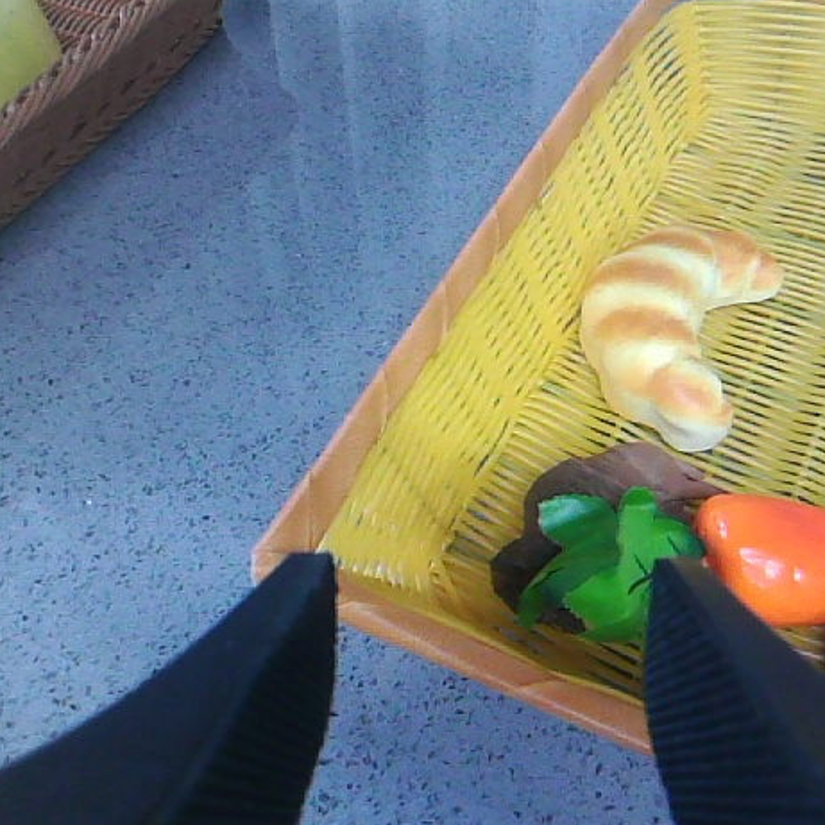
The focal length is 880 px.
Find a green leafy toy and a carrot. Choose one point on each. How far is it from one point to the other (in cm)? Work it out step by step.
Green leafy toy: at (596, 578), depth ≈ 24.3 cm
Carrot: at (804, 564), depth ≈ 26.4 cm
Gap in the image plane ≈ 6.4 cm
Depth gap = 26.4 − 24.3 = 2.1 cm
Distance = √(gap in the image plane² + depth gap²) = √(6.4² + 2.1²) = 6.7 cm
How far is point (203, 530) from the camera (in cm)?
32.9
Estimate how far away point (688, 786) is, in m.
0.099
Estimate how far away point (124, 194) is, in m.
0.438
